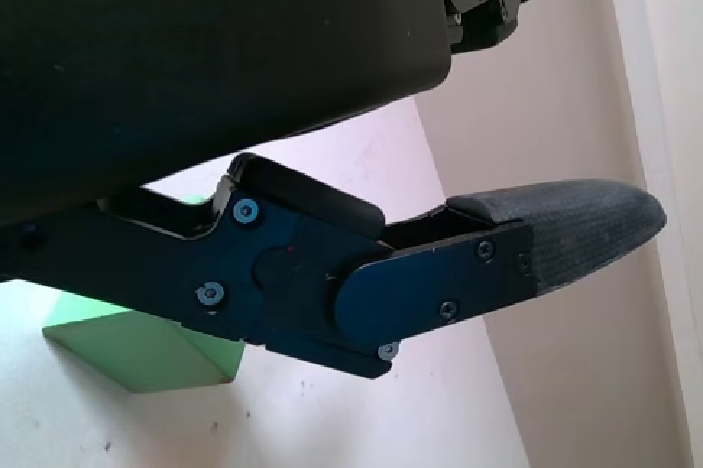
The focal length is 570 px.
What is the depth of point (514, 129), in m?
0.59
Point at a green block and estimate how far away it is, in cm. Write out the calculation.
Location: (145, 351)
Opposite edges: (46, 326), (232, 379)
Span in the image = sqrt((232 - 46)^2 + (379 - 326)^2) = 193 px
True span: about 5.8 cm
Depth = focal length * true span / span in the image = 570 * 5.8 / 193 = 17.1 cm
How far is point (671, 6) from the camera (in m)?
0.53
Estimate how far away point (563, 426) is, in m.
0.73
